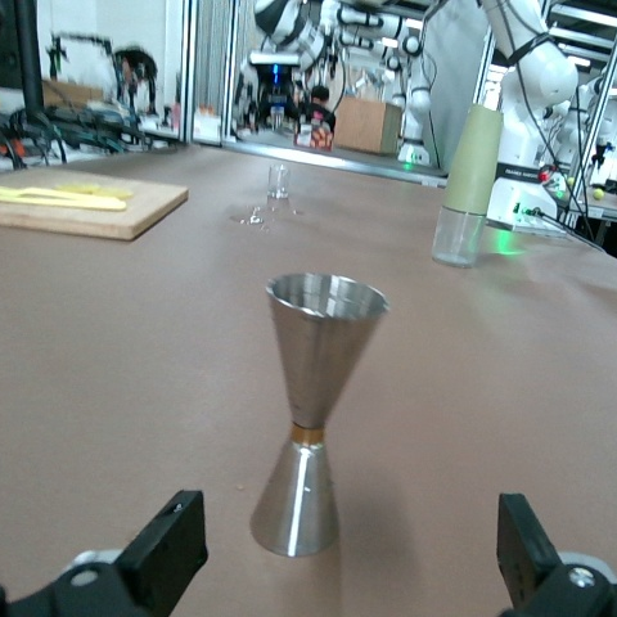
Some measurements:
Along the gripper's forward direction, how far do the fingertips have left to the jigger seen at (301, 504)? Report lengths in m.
0.06 m
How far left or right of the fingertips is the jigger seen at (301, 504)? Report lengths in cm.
3 cm left
